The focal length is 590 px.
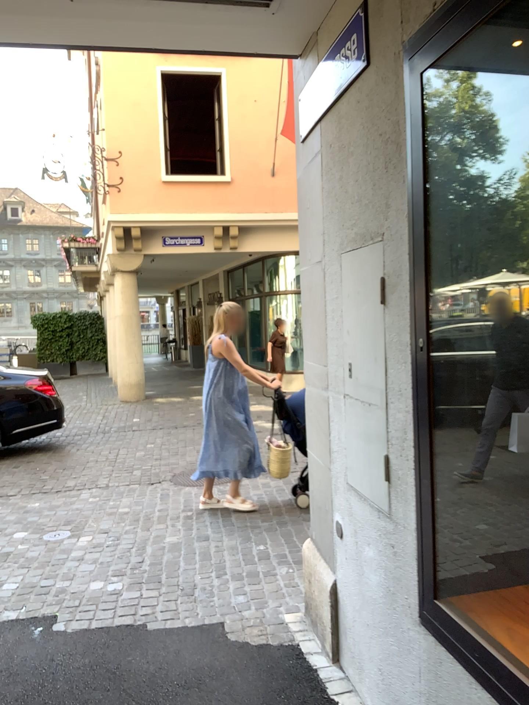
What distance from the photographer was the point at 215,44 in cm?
240

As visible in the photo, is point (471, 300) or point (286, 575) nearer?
point (471, 300)

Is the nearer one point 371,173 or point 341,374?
point 371,173

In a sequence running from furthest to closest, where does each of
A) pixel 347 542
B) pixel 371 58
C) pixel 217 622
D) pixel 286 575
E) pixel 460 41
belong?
1. pixel 286 575
2. pixel 217 622
3. pixel 347 542
4. pixel 371 58
5. pixel 460 41

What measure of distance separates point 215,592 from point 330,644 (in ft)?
3.18

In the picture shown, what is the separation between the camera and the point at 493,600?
5.40ft

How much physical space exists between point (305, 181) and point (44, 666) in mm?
2449

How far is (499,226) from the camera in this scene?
170 cm

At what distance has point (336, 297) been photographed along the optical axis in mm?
2352

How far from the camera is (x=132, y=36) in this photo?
2.31 meters

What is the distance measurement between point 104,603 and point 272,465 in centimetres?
195

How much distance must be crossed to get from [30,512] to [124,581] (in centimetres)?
173

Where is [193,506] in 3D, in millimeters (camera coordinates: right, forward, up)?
(-608, 4941, -1307)

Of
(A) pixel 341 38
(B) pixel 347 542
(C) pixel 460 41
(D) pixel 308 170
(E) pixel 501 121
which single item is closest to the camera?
(C) pixel 460 41

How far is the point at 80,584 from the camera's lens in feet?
11.5

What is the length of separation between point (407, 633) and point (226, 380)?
305cm

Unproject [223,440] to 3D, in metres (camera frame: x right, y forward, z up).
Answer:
(-0.34, 4.77, -0.73)

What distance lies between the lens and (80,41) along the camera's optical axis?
2.29 m

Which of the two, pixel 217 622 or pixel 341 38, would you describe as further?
pixel 217 622

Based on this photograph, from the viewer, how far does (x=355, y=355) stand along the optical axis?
2.16 m

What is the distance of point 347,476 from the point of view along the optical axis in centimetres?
231

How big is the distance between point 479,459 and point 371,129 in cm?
108

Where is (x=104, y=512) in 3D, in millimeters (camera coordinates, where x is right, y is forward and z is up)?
(-1308, 4809, -1317)
